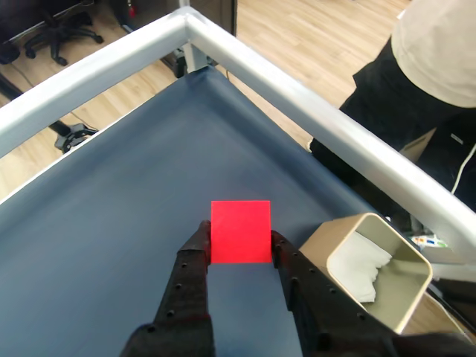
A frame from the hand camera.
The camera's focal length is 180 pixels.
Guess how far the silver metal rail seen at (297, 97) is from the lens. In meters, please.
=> 0.209 meters
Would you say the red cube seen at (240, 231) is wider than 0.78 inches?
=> yep
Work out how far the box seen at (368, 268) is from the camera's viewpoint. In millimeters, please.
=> 208 millimeters
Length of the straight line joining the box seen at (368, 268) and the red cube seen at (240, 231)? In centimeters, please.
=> 18.7 centimeters
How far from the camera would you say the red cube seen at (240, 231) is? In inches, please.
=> 4.7 inches
